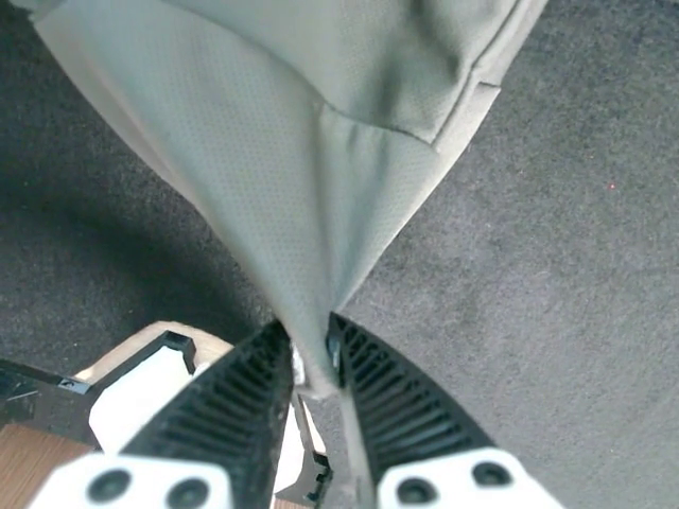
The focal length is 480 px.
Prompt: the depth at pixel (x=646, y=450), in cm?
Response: 26.9 centimeters.

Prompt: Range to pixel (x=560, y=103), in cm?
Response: 19.4 centimeters.

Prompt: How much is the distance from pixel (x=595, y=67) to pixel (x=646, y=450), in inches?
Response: 8.4 inches.

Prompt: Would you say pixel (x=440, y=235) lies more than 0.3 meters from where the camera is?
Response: Nope.

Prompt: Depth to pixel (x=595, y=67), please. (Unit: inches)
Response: 7.4 inches.

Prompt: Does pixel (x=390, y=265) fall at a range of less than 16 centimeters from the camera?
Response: Nope.

